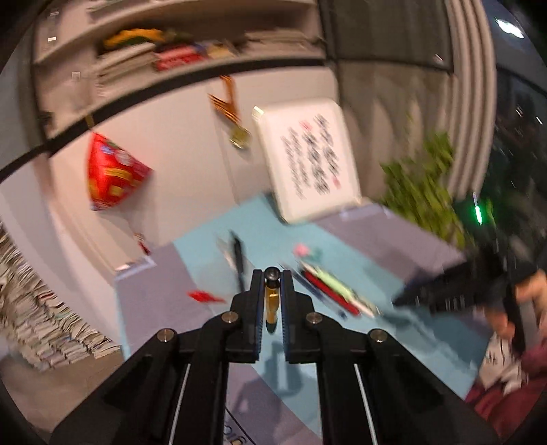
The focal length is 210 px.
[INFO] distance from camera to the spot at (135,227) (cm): 54.5
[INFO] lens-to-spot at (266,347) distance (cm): 23.8
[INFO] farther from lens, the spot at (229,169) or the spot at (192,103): spot at (229,169)
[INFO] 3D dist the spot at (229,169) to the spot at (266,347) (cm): 54.8
